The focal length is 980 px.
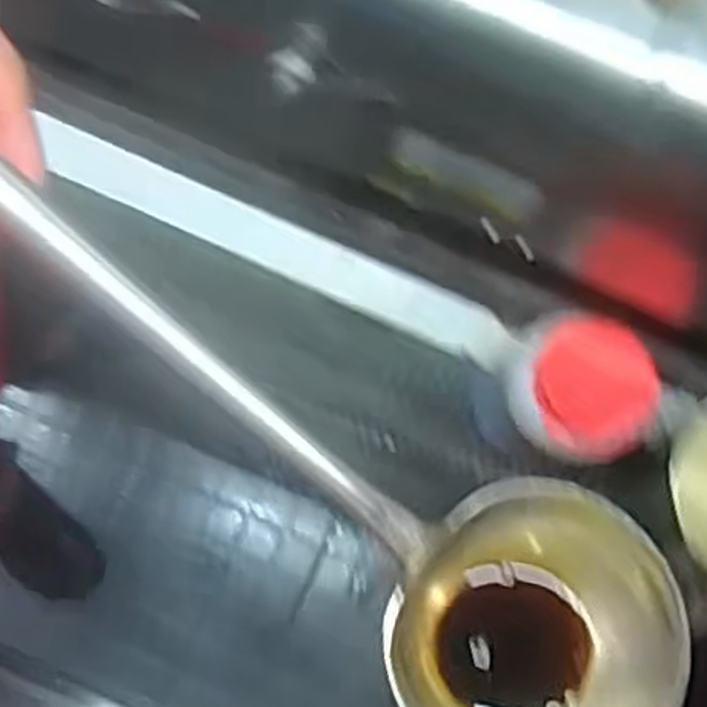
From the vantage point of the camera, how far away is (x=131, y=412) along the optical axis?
1478 millimetres

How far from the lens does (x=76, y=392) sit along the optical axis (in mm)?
1467

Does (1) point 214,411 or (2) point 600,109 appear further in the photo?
(1) point 214,411

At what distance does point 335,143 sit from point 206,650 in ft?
2.512

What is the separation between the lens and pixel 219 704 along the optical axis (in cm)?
138.4

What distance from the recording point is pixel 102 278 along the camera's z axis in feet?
1.323

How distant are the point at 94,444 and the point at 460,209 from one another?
0.688 metres

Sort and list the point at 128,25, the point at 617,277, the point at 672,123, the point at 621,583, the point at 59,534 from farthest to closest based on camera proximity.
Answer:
the point at 59,534 > the point at 617,277 > the point at 128,25 > the point at 672,123 > the point at 621,583

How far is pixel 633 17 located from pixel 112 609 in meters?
1.068

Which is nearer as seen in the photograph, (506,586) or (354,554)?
(506,586)

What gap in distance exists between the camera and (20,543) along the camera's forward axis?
138.3 centimetres

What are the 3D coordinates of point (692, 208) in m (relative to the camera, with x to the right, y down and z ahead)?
(0.315, -0.135, 0.976)

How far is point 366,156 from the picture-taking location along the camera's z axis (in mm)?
1094

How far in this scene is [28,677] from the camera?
1186mm

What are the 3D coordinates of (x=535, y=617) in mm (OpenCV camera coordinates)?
(87, 128, 483)

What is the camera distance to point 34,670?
119.6 cm

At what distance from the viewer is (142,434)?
1.476m

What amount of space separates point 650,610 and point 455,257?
3.118 ft

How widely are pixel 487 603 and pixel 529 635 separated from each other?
2.4 centimetres

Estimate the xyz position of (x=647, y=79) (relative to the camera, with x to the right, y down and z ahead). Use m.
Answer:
(0.216, -0.203, 0.771)

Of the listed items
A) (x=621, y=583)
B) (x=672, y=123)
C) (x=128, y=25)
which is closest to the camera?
(x=621, y=583)

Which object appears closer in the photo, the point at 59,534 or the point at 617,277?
the point at 617,277

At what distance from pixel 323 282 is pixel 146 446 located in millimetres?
374
